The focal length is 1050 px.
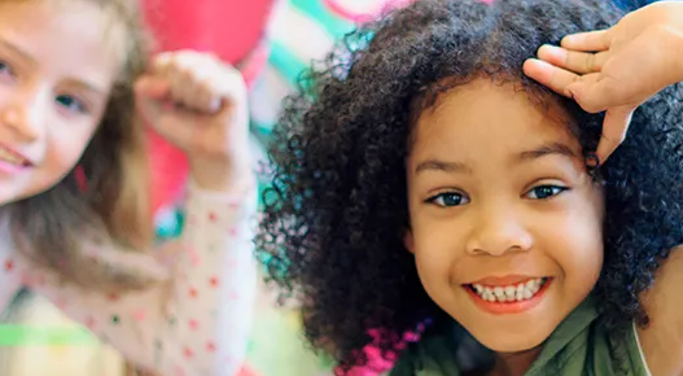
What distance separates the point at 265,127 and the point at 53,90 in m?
0.22

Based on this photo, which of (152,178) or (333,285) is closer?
(333,285)

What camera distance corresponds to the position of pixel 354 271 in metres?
0.92

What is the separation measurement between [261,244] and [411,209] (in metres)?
0.18

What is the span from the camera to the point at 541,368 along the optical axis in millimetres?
828

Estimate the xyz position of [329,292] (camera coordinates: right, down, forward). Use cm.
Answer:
(-1, 9, 93)

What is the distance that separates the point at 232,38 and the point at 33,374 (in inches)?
16.5

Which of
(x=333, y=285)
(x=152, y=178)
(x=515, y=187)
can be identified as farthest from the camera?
(x=152, y=178)

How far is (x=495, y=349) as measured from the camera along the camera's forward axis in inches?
32.2

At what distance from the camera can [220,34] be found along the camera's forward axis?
1.09m

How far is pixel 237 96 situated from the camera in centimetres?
102

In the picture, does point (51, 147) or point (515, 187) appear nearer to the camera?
point (515, 187)

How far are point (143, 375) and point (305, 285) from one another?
0.25 metres

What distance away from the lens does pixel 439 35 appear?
0.82 meters

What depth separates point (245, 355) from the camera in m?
1.09

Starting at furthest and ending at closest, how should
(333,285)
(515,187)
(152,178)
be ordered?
(152,178) > (333,285) > (515,187)

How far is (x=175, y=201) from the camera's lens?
43.5 inches

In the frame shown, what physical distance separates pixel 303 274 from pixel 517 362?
0.20 m

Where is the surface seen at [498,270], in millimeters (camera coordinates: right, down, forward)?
(116, 61, 791)

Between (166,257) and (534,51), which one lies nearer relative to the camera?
(534,51)

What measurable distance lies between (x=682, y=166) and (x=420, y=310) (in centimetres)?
26

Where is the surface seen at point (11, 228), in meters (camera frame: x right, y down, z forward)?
(-0.34, 0.04, 1.06)

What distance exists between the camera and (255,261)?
42.1 inches
